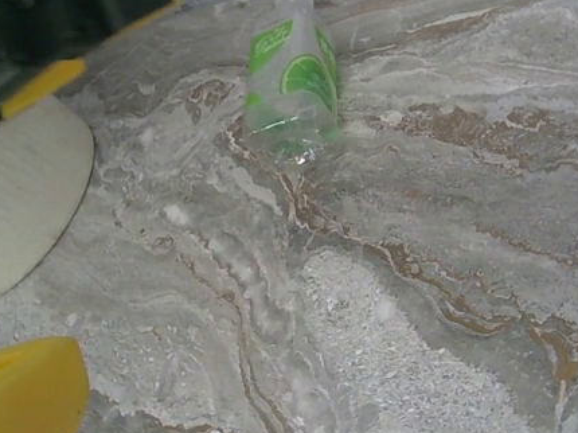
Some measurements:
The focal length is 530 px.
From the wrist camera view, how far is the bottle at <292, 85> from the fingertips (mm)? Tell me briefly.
Close to 269 millimetres.

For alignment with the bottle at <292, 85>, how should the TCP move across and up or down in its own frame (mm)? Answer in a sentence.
It's 30 millimetres to the left and 32 millimetres down in the gripper's frame.

